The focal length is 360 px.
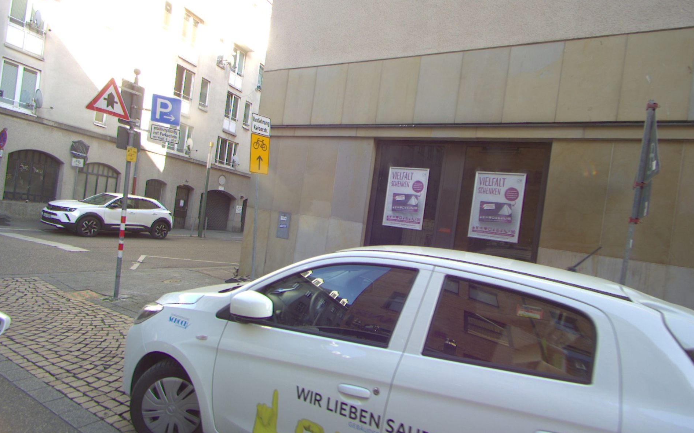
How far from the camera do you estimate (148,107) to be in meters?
5.29

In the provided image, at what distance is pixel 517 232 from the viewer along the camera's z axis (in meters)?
4.64

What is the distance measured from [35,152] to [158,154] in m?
4.73

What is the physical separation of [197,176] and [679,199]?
65.3ft

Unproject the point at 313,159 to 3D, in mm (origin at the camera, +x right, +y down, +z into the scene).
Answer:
(-565, -921, 6101)

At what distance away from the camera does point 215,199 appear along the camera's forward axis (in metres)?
21.9

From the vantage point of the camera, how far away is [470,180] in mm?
4956

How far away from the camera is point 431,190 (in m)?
5.25

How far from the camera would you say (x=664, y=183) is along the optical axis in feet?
12.7

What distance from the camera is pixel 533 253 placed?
5049 millimetres

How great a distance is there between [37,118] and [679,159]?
17.6 metres

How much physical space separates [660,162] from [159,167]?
18788 millimetres

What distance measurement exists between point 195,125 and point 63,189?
6.97 metres

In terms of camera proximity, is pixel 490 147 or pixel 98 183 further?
pixel 98 183

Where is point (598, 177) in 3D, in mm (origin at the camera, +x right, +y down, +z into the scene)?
(2892, -435, 4143)

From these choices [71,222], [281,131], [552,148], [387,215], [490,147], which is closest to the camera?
[552,148]

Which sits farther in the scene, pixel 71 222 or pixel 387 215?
pixel 71 222

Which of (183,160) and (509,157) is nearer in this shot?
(509,157)

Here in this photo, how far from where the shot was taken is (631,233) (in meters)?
3.96

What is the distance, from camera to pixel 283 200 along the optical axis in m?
6.31

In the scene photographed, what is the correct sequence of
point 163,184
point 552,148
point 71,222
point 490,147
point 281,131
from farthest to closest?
point 163,184 → point 71,222 → point 281,131 → point 490,147 → point 552,148

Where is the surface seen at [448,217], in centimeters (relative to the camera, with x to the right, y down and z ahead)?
(142, 1, 504)

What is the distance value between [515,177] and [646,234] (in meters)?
1.49
